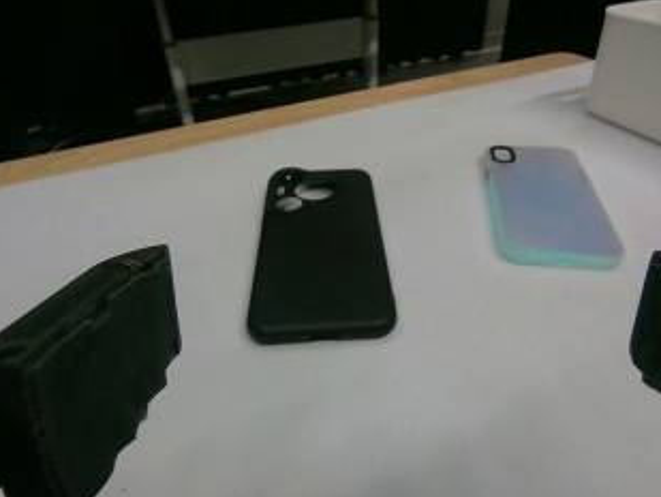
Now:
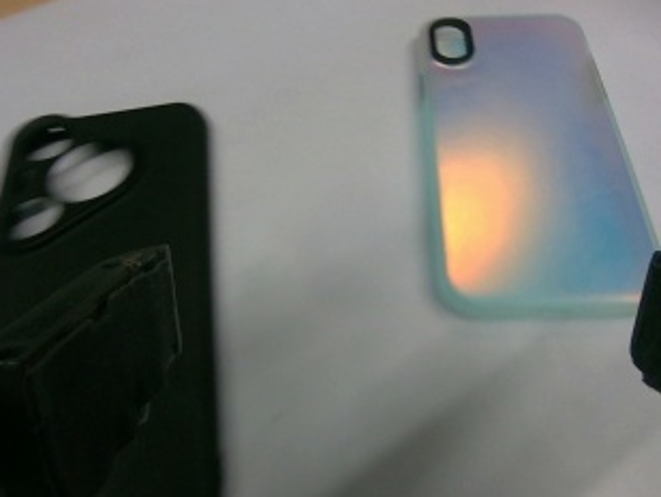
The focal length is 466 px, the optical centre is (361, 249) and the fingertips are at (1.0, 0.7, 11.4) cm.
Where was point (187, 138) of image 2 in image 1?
[363, 182]
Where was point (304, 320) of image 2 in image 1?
[430, 262]
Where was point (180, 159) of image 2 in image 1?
[361, 190]
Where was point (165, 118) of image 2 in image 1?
[351, 175]
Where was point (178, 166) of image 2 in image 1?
[360, 192]
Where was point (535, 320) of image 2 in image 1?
[556, 267]
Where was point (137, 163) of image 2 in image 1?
[338, 191]
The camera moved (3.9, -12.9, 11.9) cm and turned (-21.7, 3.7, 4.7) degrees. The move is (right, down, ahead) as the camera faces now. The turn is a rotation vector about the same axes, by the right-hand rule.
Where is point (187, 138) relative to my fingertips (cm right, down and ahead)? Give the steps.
Same point in image 1: (363, 182)
Lens distortion: small
Without the rotation = (363, 182) rotated by (21.7, -3.7, -4.7) degrees = (316, -18)
Shift in y = -18 - 138 = -156 px
Pixels from centre = -18 - 249 = -267 px
Depth = (focal length * move down - pixels from centre * move ahead) / shift = (466 * (-12.9) - (-267) * 11.9) / (-156) = (-6011.4 - (-3177.3)) / (-156) = -2834.1 / (-156) = 18.2 cm
Right of the camera = (x - centre x) * depth / focal length = (187 - 361) * 18.2 / 466 = -6.8 cm
Down from the camera = (y - centre y) * depth / focal length = (138 - 249) * 18.2 / 466 = -4.3 cm
From the fingertips = (right, down, depth) - fingertips = (-6.8, -4.3, 18.2) - (1.0, 0.7, 11.4) = (-7.8, -5.0, 6.8) cm
If I closed now, would that point be between the fingertips? no
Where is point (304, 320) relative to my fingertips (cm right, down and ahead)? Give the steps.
Same point in image 1: (430, 262)
Lens distortion: small
Without the rotation = (430, 262) rotated by (21.7, -3.7, -4.7) degrees = (396, 74)
Shift in y = 74 - 320 = -246 px
Pixels from centre = 74 - 249 = -175 px
Depth = (focal length * move down - pixels from centre * move ahead) / shift = (466 * (-12.9) - (-175) * 11.9) / (-246) = (-6011.4 - (-2082.5)) / (-246) = -3928.9 / (-246) = 16.0 cm
Right of the camera = (x - centre x) * depth / focal length = (304 - 361) * 16.0 / 466 = -2.0 cm
Down from the camera = (y - centre y) * depth / focal length = (320 - 249) * 16.0 / 466 = 2.4 cm
From the fingertips = (right, down, depth) - fingertips = (-2.0, 2.4, 16.0) - (1.0, 0.7, 11.4) = (-3.0, 1.7, 4.6) cm
If I closed now, would that point be between the fingertips? no
